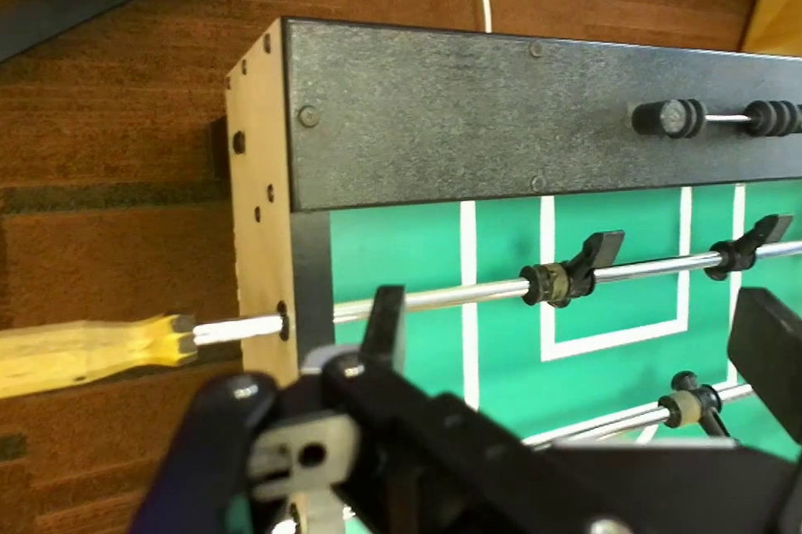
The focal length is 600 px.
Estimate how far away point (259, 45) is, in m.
0.436
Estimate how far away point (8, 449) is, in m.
1.111
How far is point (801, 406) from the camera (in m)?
0.129
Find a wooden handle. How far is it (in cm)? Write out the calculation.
Pixel: (16, 362)
Edge pixels: (64, 324), (73, 385)
Apparent size = sqrt((73 - 64)**2 + (385 - 324)**2) = 62 px
Physical size ~ 3.6 cm
Depth = focal length * physical size / apparent size = 600 * 3.6 / 62 = 34.8 cm
